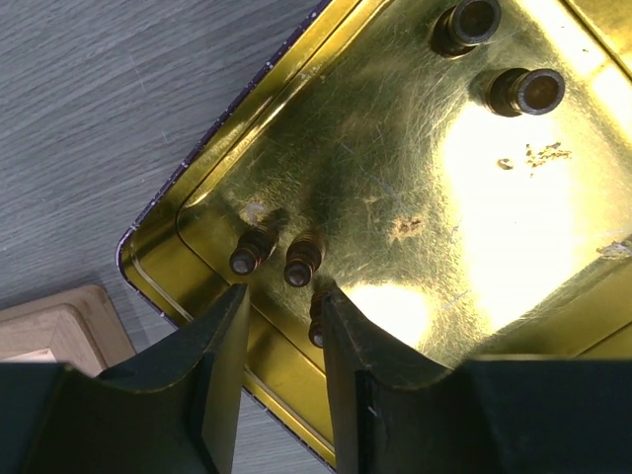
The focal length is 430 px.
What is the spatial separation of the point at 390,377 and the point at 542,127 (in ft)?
0.441

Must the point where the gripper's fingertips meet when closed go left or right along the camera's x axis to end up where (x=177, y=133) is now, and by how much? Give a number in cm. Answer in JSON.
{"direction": "left", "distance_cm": 4.9}

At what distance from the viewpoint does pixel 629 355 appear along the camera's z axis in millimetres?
174

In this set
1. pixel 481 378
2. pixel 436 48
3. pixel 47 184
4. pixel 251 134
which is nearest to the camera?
pixel 481 378

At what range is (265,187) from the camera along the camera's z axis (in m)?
0.183

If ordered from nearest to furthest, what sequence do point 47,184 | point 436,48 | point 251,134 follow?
point 436,48
point 251,134
point 47,184

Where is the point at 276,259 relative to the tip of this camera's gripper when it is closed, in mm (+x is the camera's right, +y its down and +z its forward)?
(-6, -10, 44)

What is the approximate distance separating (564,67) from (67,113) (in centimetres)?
20.3

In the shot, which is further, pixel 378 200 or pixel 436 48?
pixel 378 200

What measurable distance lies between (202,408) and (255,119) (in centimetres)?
13.0

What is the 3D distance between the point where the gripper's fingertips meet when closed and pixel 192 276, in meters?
0.052

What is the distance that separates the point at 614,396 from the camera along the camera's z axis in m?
0.033

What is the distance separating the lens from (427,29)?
15.8cm

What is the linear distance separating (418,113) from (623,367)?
0.145 meters

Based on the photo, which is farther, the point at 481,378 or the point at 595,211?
the point at 595,211

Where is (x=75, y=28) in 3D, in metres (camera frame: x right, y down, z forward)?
(-0.102, -0.089, 0.175)

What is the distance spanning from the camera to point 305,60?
0.161 meters

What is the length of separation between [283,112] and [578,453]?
16.0cm

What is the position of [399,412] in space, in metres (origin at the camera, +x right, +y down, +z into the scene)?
(0.009, 0.019, 0.047)

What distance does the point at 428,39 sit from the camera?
159 millimetres

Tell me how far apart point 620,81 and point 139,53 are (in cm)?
18.4

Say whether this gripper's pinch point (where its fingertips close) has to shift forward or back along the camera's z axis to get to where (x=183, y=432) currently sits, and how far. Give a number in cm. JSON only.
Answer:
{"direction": "back", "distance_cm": 9.1}

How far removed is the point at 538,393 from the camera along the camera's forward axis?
1.31 inches

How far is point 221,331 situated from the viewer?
0.097 m

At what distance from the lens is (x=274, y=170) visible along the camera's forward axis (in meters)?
0.181

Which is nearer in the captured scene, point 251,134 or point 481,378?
point 481,378

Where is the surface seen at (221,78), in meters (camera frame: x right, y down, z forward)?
(-0.039, -0.066, 0.175)
